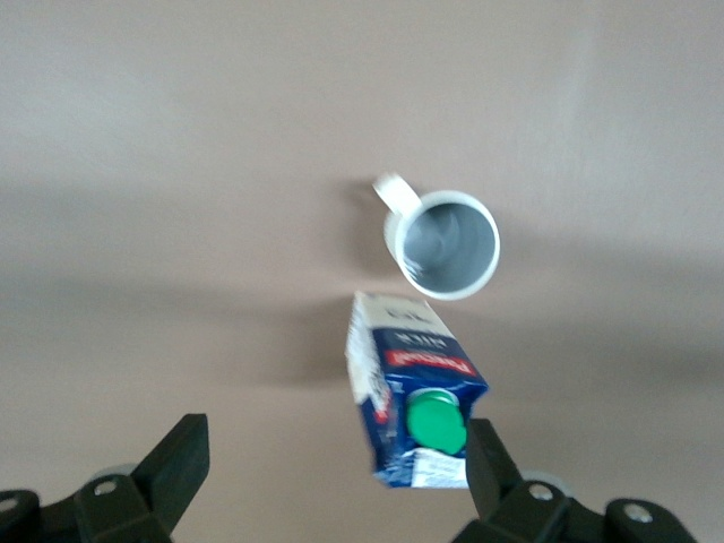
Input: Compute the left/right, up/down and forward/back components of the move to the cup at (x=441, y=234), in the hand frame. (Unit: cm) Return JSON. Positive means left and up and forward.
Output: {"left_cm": -8.7, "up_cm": 7.9, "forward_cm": 28.7}
